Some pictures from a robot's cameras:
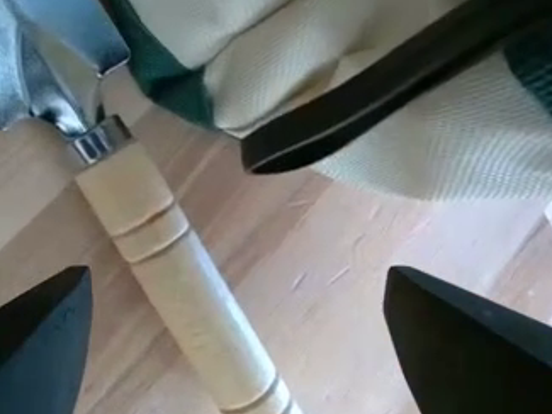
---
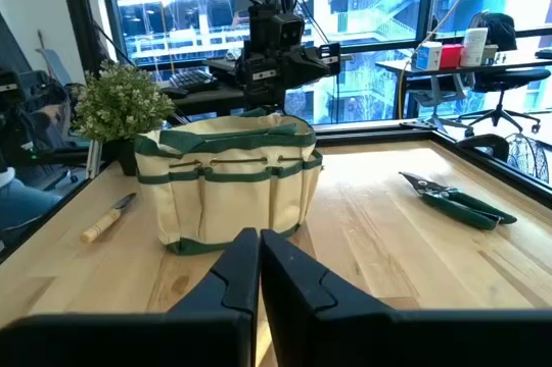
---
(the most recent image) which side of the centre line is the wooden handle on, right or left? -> Left
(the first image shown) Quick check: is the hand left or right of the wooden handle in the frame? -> Right
